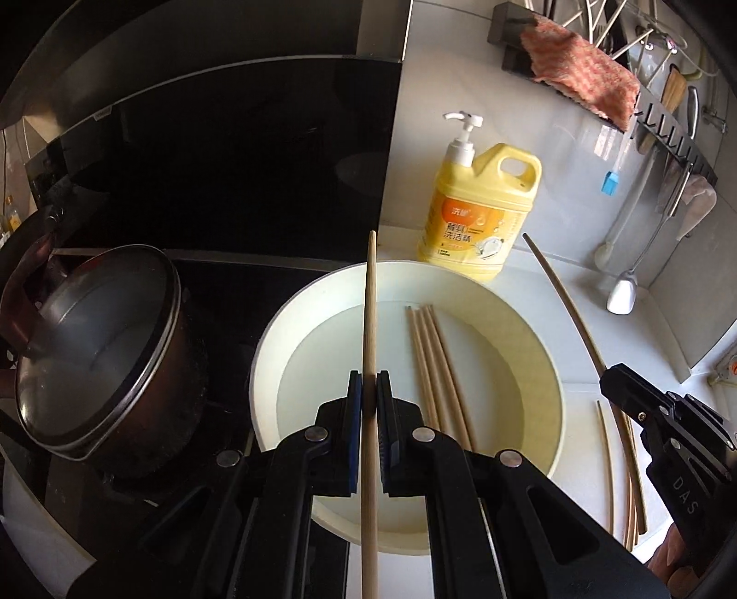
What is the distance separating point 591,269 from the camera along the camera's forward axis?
0.463 m

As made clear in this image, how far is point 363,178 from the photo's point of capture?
0.314 meters

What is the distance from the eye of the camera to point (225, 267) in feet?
1.306

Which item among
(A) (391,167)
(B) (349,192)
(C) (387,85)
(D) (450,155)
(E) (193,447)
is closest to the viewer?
(E) (193,447)

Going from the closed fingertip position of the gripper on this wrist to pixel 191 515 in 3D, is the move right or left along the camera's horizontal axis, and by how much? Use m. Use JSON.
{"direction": "left", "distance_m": 0.045}

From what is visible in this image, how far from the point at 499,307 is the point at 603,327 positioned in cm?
31.8

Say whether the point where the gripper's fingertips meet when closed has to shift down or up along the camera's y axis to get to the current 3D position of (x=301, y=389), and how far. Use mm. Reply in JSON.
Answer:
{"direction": "down", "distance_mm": 44}

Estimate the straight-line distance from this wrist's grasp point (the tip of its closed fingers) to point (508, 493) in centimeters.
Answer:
8.5

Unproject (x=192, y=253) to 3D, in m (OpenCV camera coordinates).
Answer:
(-0.299, -0.092, 0.404)

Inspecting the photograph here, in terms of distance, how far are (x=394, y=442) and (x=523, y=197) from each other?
1.152 feet

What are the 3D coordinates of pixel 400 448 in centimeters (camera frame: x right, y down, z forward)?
(1.0, 4.1, 7.6)

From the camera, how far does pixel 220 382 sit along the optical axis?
22.3cm

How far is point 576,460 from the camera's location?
0.231m

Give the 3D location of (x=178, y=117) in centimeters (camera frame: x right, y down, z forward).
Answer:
(-24.6, -24.7, 23.9)

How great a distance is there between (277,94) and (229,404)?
1.048 feet

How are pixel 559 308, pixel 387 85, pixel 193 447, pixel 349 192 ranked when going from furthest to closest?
pixel 559 308 → pixel 349 192 → pixel 387 85 → pixel 193 447

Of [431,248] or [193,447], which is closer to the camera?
[193,447]

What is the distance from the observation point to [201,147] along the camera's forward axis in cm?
27.7

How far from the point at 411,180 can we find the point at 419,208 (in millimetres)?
49

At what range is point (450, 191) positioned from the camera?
1.015 ft

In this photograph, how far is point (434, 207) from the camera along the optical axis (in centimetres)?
34.7

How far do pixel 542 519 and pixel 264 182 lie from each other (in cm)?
39.1

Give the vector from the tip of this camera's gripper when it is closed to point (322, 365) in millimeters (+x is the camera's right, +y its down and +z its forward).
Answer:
(-47, 23, 151)

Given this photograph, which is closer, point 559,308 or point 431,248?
point 431,248

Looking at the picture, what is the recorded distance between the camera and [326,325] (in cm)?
31.4

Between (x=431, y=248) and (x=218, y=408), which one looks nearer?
(x=218, y=408)

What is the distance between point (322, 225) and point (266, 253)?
0.105m
